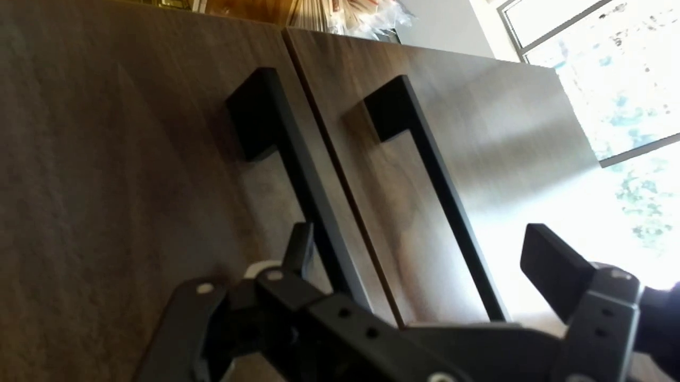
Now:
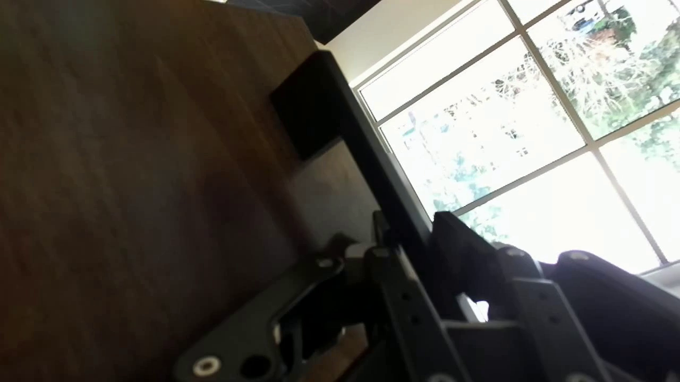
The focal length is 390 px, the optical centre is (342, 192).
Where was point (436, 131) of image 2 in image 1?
[594, 65]
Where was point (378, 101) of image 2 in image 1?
[521, 28]
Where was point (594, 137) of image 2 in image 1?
out of view
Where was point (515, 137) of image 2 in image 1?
out of view
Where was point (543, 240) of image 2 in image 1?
out of view
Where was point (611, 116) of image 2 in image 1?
out of view
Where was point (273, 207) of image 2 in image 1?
moved
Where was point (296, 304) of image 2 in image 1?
on the gripper
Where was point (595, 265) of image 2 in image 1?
moved
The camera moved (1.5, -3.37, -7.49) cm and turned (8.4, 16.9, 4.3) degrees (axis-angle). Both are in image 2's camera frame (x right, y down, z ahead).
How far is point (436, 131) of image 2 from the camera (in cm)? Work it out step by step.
In image 1: (594, 65)
Lens distortion: small
Corrected for the turn = (594, 65) rotated by (-8.4, -16.9, -4.3) degrees = (442, 126)
Parallax in x = 442 - 436 = 6 px, too small to triangulate
Estimated depth ≈ 295.2 cm
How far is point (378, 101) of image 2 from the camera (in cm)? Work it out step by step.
In image 1: (521, 28)
Lens distortion: small
Corrected for the turn = (521, 28) rotated by (-8.4, -16.9, -4.3) degrees = (381, 95)
Parallax in y = 95 - 101 = -6 px, too small to triangulate
Estimated depth ≈ 310.4 cm
